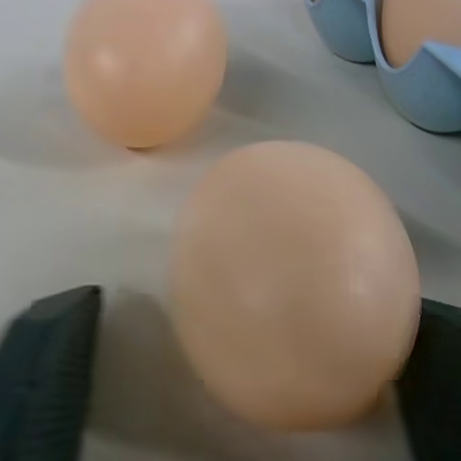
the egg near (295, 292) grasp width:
39 millimeters
